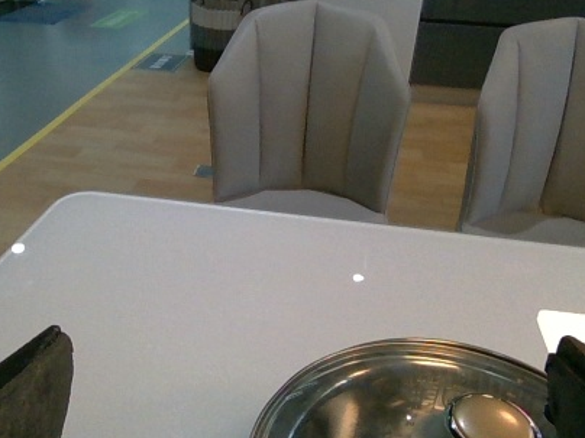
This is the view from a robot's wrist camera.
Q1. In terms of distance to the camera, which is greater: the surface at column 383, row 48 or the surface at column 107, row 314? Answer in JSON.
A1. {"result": "surface at column 383, row 48"}

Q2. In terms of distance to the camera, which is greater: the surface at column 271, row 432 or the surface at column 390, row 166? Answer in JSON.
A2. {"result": "surface at column 390, row 166"}

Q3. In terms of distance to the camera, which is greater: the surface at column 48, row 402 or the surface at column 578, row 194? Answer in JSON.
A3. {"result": "surface at column 578, row 194"}

